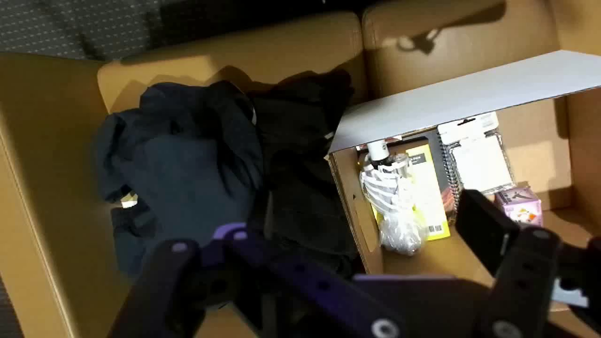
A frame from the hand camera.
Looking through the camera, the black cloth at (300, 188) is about 22.9 inches away.
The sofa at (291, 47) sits 27.1 inches from the camera.
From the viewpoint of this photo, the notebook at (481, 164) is 26.4 inches away.
